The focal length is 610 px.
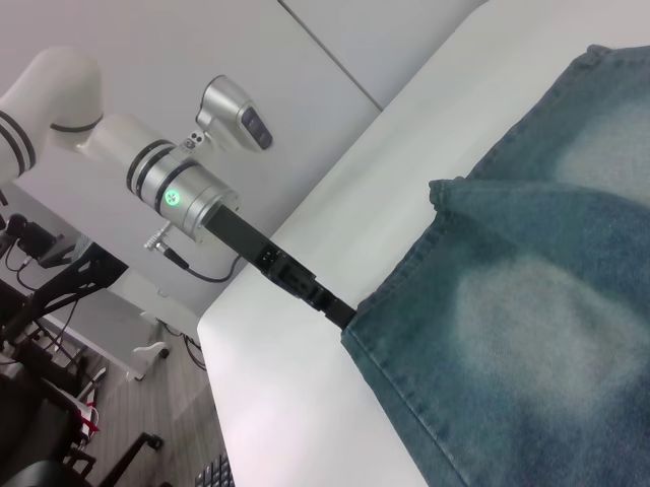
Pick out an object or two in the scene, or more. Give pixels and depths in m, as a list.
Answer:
- shorts [528, 305]: 0.395 m

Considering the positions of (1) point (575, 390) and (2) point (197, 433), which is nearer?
(1) point (575, 390)

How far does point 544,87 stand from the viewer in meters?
0.566

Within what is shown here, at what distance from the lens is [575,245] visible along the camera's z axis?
385 millimetres

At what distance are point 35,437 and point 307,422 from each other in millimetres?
1972

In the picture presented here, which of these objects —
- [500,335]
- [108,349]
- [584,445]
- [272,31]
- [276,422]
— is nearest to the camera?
[584,445]

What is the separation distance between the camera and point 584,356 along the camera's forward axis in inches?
13.34

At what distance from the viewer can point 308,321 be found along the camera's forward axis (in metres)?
0.612

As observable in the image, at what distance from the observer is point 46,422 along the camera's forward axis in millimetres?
2197

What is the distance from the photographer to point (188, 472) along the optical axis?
6.384 feet

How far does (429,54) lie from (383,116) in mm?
109

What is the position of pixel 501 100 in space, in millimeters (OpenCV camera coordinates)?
(168, -143, 613)

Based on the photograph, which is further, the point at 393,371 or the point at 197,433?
the point at 197,433

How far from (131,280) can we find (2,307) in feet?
1.402

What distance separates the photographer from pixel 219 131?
763 millimetres

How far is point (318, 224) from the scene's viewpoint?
76.6cm

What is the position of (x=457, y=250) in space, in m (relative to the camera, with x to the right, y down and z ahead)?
(0.101, 0.004, 0.496)

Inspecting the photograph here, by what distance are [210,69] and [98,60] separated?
13.0 centimetres
